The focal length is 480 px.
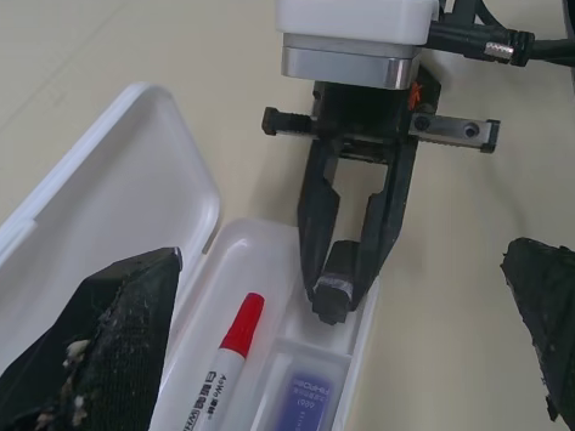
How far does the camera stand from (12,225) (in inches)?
6.06

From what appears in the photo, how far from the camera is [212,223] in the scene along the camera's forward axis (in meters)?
0.299

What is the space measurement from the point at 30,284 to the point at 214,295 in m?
0.109

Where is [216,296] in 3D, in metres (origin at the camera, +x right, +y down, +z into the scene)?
(-0.037, 0.043, 0.261)

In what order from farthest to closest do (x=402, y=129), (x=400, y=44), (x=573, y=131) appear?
1. (x=573, y=131)
2. (x=402, y=129)
3. (x=400, y=44)

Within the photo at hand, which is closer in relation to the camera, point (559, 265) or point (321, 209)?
point (559, 265)

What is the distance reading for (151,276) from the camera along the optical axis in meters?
0.087

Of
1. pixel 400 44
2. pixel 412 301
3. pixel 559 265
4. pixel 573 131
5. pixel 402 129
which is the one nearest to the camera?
pixel 559 265

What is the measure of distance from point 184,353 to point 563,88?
347mm

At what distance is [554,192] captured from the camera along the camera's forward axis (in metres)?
0.312

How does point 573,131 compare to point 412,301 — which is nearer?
point 412,301

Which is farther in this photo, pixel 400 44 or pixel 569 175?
pixel 569 175

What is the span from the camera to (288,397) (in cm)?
19.6

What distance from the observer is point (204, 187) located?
292 mm

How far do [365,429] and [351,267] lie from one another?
83 millimetres

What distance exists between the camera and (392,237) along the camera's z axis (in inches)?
8.03

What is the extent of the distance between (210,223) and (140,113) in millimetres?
102

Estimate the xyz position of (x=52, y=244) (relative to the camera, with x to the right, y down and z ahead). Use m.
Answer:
(-0.081, 0.010, 0.171)

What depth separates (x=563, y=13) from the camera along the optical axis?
439 millimetres

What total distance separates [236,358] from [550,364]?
0.151 metres

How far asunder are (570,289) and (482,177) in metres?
0.260

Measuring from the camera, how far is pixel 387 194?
206mm

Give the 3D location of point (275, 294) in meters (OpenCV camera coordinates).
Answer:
(-0.006, 0.042, 0.259)
